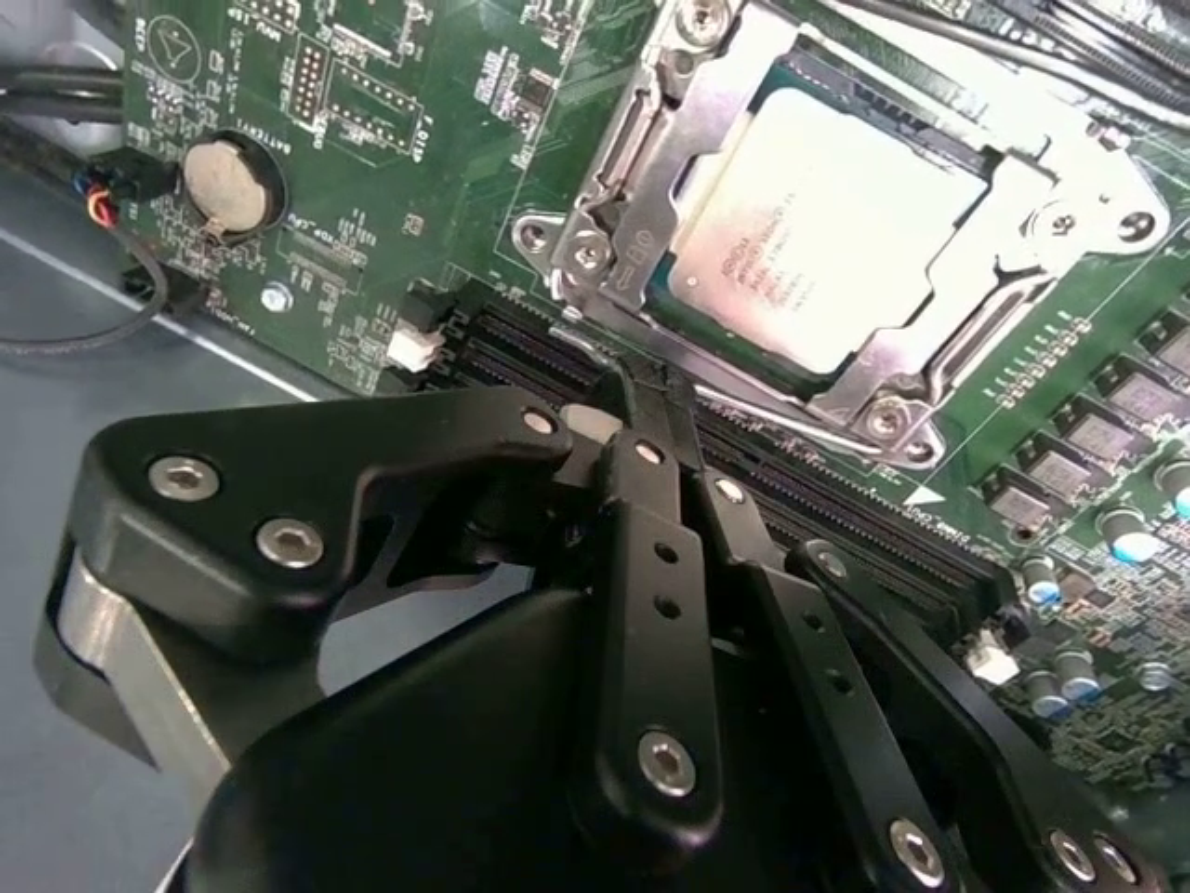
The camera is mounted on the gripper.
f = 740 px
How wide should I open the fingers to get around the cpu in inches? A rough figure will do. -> 2 inches, roughly.
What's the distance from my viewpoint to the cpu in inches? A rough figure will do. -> Looks like 5 inches.
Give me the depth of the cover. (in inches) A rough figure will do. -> Close to 5 inches.
